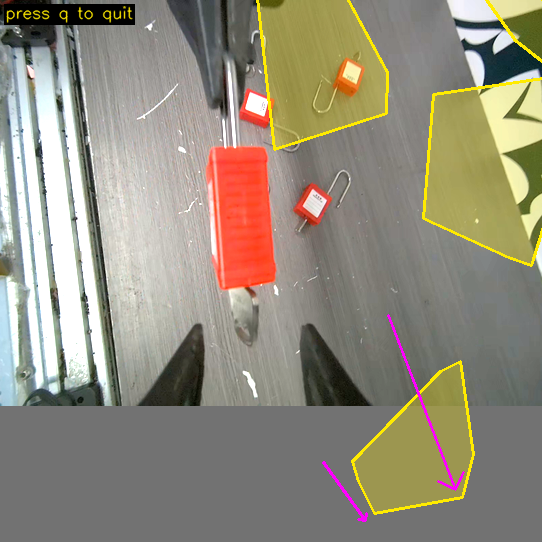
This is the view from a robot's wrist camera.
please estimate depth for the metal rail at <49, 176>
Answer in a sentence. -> I'd say 27 centimeters.
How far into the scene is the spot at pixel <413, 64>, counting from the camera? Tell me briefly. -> About 47 centimeters from the camera.
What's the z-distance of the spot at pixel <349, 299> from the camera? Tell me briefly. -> Approximately 35 centimeters.
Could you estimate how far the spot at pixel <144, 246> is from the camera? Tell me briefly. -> Around 29 centimeters.
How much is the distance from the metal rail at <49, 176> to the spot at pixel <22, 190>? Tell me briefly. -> Roughly 3 centimeters in a straight line.
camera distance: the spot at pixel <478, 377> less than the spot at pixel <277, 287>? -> No
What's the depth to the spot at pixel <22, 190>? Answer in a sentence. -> The spot at pixel <22, 190> sits about 26 centimeters away.
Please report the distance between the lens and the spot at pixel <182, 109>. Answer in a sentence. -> I'd say 33 centimeters.
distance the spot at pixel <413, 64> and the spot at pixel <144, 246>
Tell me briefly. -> 57 centimeters or so.
